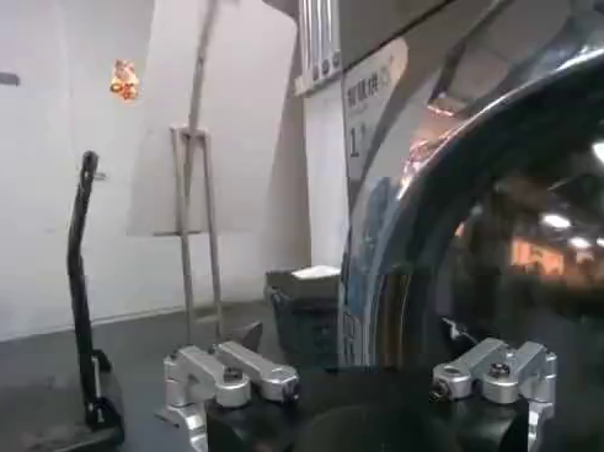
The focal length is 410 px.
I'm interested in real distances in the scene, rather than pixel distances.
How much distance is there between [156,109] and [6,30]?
2.171 m

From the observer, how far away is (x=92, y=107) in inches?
118.07

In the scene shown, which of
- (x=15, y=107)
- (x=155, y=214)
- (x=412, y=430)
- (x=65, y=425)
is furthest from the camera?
(x=15, y=107)

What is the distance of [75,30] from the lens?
2.937 metres

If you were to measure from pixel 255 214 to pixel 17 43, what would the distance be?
7.404ft

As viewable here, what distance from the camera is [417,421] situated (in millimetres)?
115

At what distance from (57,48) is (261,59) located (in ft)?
6.876

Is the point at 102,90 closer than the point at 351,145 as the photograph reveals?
No

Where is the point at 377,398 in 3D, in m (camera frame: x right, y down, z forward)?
(0.025, 0.057, 0.130)

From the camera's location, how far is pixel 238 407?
131mm

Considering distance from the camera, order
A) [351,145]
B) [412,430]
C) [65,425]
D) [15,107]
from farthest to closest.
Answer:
[15,107], [65,425], [351,145], [412,430]

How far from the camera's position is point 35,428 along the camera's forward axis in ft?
3.498

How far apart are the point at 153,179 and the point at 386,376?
55.13 inches

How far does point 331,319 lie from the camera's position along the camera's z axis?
6.253 ft

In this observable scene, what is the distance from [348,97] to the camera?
1.346 ft

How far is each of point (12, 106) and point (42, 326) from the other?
1.462 m

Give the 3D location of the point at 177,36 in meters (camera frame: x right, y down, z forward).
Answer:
(-0.388, -0.598, 1.326)

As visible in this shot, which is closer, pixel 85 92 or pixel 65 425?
pixel 65 425

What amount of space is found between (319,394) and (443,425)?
0.041m

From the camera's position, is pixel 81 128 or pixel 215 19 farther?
pixel 81 128

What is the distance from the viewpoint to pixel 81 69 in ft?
9.705

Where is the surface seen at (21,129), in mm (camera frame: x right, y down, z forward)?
(-1824, -628, 2813)

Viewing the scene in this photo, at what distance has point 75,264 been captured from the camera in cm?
99.4
